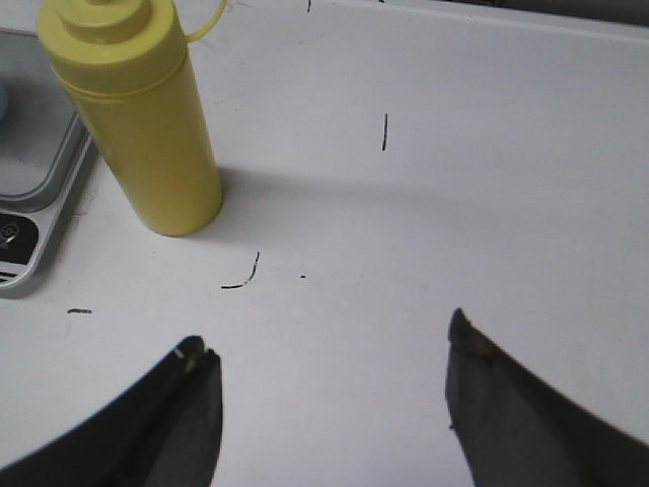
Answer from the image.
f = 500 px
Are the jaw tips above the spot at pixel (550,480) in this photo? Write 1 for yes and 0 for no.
1.

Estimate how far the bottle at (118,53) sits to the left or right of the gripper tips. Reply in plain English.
Taken left-right from the claw, the bottle at (118,53) is located 92 mm left.

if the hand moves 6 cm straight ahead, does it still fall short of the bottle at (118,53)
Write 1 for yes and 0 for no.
1

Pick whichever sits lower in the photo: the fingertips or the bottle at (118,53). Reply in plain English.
In the photo, the fingertips appear lower than the bottle at (118,53).

